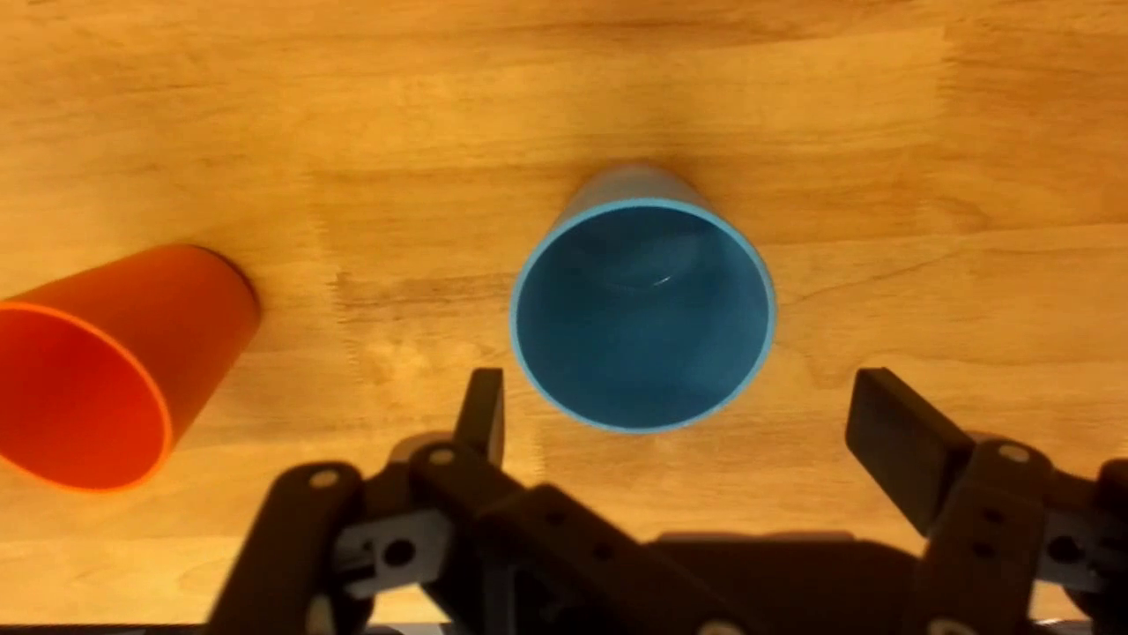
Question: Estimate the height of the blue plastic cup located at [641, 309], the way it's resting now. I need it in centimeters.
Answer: 9 cm.

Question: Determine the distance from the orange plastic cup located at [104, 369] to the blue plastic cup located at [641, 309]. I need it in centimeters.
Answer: 23 cm.

